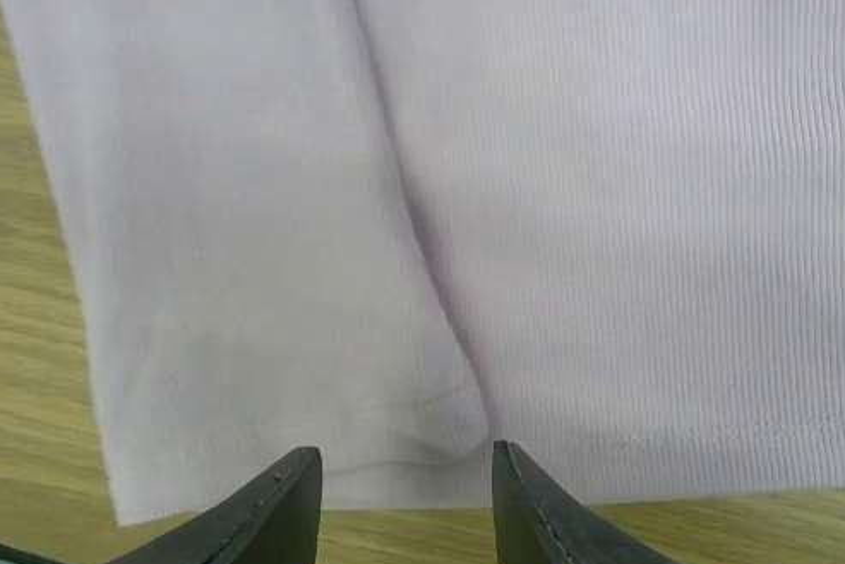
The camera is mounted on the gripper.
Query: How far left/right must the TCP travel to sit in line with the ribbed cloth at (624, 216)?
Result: right 0.055 m
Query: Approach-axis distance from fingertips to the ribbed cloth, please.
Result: 0.058 m
